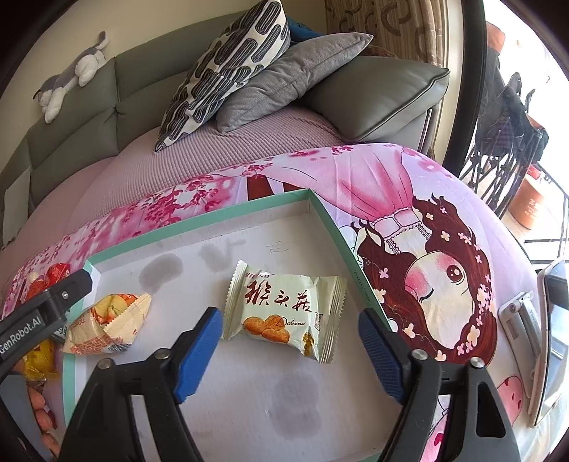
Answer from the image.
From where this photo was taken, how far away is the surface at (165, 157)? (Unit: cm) Roughly 36.9 centimeters
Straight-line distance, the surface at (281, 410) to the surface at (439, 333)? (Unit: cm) Roughly 13.1 centimeters
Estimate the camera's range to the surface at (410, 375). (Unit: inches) Roughly 2.4 inches
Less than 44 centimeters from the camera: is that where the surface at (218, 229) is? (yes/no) Yes
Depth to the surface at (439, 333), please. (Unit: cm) Roughly 13.4 centimeters
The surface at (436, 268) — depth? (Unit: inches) Roughly 6.7 inches
